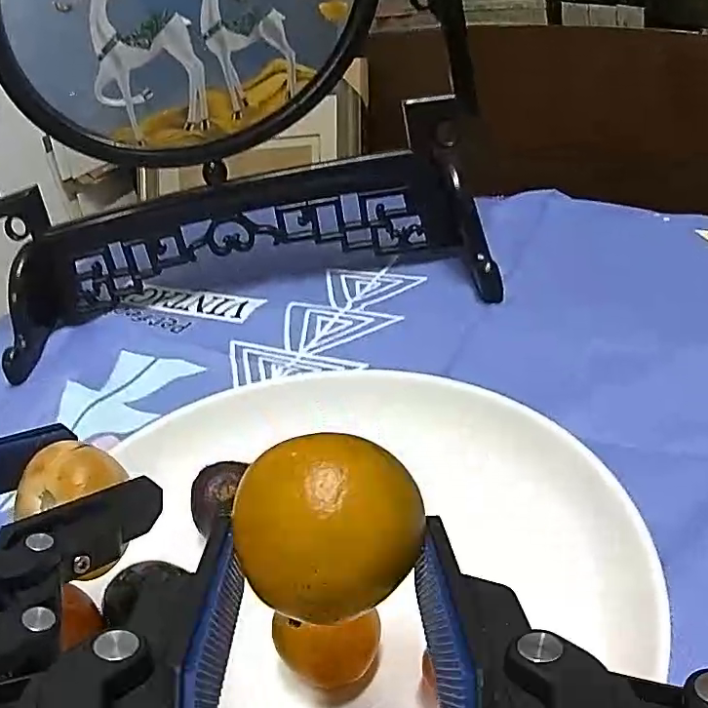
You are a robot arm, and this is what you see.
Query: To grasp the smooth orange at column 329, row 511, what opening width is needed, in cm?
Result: About 3.4 cm
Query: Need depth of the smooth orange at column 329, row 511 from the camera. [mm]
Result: About 99 mm
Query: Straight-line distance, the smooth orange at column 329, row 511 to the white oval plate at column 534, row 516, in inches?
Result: About 6.3 in
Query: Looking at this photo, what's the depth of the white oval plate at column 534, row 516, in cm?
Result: About 23.1 cm
